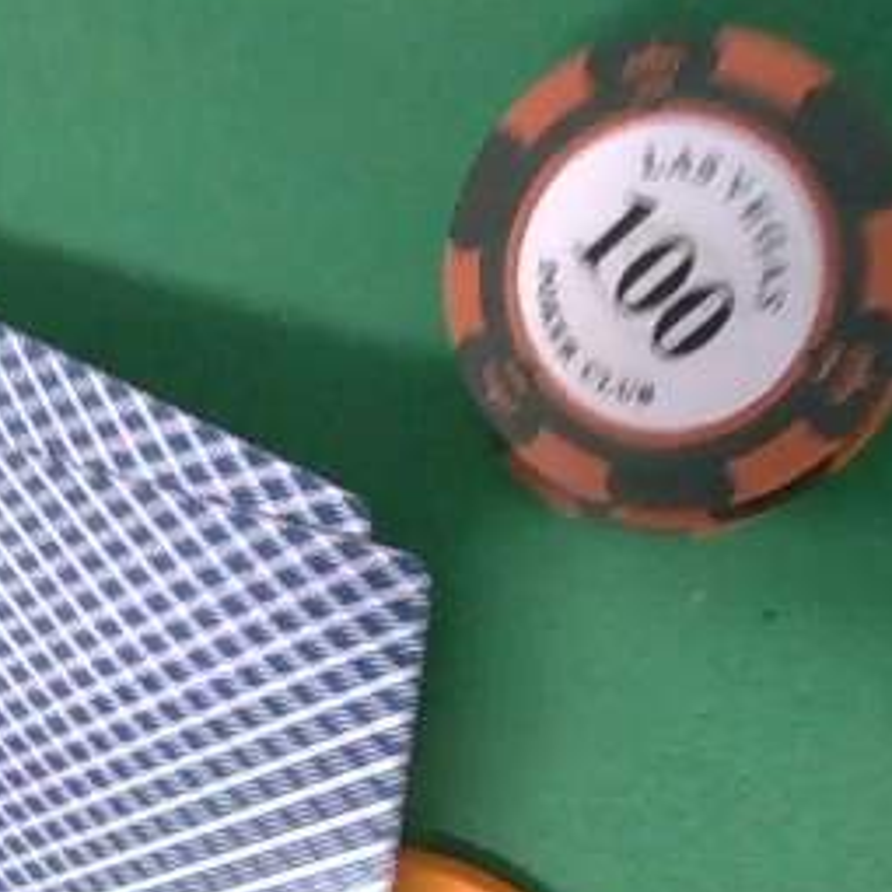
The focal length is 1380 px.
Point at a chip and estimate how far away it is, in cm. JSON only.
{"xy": [687, 229], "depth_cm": 11.2}
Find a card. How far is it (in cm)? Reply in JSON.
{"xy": [120, 704], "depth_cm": 14.8}
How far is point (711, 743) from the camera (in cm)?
13.0
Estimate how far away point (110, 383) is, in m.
0.144
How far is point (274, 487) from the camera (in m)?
0.137
